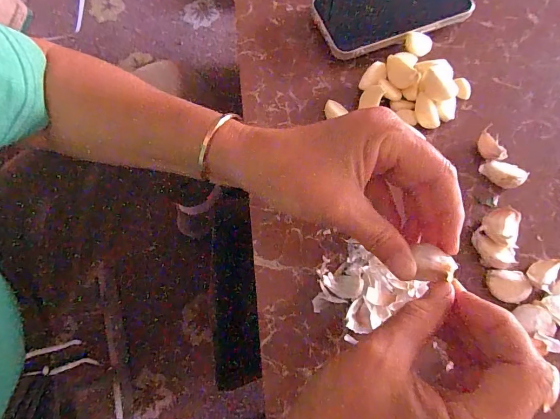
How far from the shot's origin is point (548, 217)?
11.64 inches

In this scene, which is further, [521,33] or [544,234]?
[521,33]

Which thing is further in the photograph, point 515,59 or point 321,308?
point 515,59

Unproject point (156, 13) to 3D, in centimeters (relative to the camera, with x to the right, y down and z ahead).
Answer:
(-35.4, -56.1, 102.0)

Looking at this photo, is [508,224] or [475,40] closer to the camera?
[508,224]

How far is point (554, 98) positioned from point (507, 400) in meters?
0.30

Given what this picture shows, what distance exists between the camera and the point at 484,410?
15.1cm

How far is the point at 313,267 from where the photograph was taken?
0.29 meters

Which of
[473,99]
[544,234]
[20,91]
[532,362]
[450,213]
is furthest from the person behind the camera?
[473,99]

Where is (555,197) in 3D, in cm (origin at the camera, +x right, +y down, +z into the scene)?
(23.3, -1.0, 30.1)

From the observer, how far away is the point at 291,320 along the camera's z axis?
0.909 feet

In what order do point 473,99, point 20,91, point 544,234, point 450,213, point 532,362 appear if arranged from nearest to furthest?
point 532,362 → point 450,213 → point 20,91 → point 544,234 → point 473,99

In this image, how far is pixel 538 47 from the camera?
0.35 m

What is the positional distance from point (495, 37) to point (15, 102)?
0.43m

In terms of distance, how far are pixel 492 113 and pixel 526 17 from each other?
0.408 ft

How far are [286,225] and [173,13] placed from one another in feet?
3.19

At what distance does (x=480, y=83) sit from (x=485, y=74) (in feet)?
0.04

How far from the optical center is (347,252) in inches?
11.49

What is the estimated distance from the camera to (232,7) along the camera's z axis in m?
0.97

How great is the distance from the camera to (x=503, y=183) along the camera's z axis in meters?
0.30

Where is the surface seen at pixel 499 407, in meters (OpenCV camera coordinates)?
(0.092, 0.083, 0.149)

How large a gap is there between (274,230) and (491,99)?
23.6 cm

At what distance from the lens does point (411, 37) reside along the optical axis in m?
0.34
